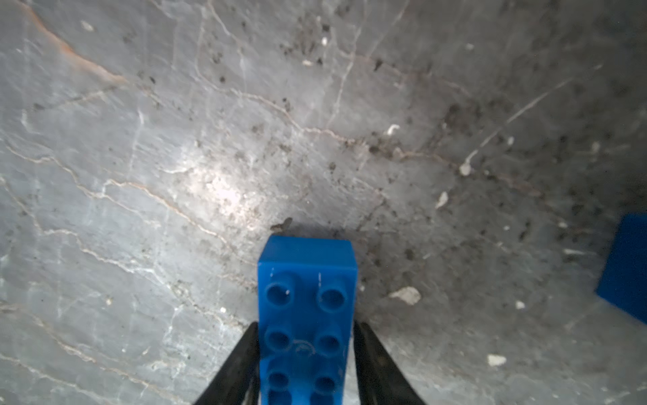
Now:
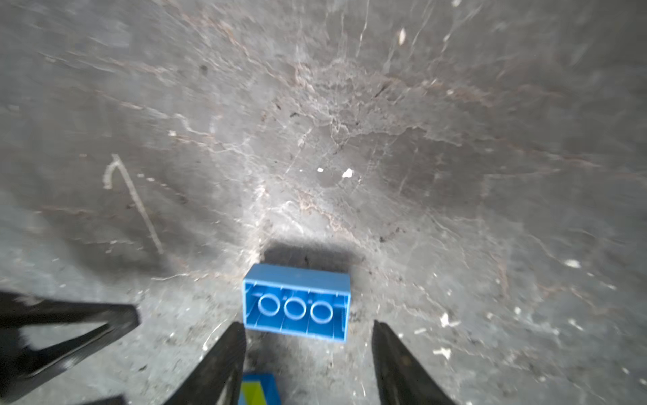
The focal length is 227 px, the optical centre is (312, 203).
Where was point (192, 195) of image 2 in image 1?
out of view
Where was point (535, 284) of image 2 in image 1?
out of view
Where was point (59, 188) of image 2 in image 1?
out of view
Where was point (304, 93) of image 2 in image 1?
out of view
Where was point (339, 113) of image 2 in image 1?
out of view
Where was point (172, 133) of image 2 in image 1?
out of view
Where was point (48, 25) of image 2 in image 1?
out of view
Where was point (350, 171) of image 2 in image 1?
out of view
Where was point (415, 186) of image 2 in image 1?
out of view
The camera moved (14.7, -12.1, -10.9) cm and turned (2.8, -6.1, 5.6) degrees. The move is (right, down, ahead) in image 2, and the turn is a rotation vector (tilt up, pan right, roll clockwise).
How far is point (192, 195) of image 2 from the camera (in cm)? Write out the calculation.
In image 1: out of view, so can't triangulate
Depth by eye ≈ 14.9 cm
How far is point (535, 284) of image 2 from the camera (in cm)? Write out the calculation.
In image 1: out of view, so can't triangulate
Depth by eye ≈ 13.6 cm
